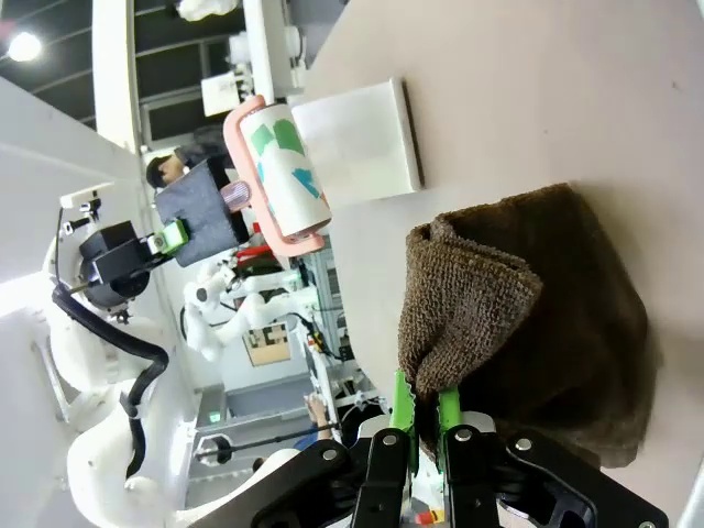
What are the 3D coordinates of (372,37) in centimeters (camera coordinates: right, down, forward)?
(2.7, -24.8, 36.8)

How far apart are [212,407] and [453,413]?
595.6cm

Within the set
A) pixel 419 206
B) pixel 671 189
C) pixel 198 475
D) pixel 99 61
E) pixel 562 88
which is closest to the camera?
pixel 671 189

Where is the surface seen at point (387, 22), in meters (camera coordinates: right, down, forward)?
(0.039, -0.239, 0.324)

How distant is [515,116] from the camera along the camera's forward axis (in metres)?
0.207

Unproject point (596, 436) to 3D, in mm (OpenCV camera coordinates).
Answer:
(107, 68, 139)

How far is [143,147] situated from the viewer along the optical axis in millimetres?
5328

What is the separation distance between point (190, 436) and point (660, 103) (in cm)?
542.2

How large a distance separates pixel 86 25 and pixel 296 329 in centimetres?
589.4

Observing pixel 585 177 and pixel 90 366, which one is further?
pixel 90 366

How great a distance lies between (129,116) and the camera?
495.8 centimetres

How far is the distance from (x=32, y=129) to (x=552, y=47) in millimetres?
3482

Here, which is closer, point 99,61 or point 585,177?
point 585,177

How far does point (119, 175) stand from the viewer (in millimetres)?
4390

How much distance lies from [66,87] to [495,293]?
22.277ft

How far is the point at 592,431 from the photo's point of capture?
138 mm

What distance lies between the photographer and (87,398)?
2531mm

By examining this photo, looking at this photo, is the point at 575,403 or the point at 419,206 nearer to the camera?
the point at 575,403

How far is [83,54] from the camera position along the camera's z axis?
453.6 centimetres

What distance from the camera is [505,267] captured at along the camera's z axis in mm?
110

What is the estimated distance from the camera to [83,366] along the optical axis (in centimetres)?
38.4

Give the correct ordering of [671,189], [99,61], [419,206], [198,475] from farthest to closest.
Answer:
[99,61] > [198,475] > [419,206] > [671,189]

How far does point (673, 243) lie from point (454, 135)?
0.604 ft
